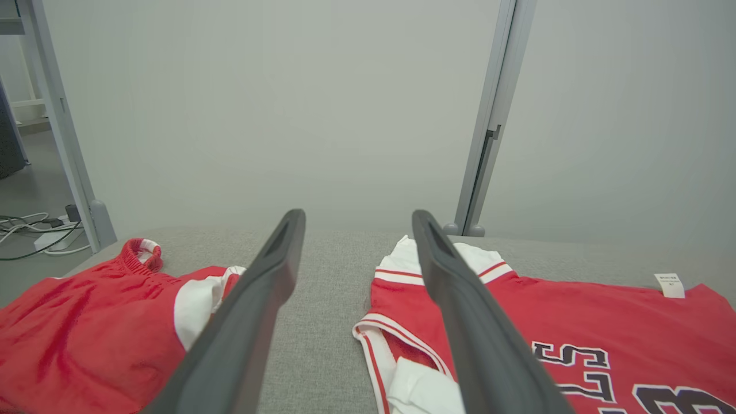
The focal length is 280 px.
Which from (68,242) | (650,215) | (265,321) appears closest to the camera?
(265,321)

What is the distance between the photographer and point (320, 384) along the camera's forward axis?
21.3 cm

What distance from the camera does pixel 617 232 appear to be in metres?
0.75

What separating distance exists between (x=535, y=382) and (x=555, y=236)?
859 millimetres

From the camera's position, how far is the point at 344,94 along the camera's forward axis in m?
0.63

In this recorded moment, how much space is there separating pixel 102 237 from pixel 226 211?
0.41 metres

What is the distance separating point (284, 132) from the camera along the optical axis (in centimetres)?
66.2

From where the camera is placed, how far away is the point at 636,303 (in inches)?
11.93

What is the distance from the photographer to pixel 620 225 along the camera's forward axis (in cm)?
74.4

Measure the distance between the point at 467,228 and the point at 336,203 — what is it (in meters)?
0.36

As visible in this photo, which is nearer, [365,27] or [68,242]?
[365,27]

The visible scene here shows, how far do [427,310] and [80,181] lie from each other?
0.97m

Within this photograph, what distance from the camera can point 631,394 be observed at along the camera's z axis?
0.21 meters

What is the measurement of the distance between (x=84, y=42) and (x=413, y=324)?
0.88 meters

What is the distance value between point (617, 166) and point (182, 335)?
2.984ft

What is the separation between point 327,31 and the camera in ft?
1.89

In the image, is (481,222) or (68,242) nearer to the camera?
(481,222)

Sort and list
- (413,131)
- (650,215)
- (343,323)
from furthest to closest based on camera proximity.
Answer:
(650,215)
(413,131)
(343,323)

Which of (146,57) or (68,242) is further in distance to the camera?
(68,242)

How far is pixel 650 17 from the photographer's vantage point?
0.55 meters

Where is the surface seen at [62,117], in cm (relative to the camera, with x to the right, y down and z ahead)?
(-76.3, -21.0, 65.5)

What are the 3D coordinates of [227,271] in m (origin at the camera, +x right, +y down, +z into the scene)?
(-0.150, 0.075, 0.298)

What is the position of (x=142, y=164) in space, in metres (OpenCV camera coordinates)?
(-0.578, -0.094, 0.700)
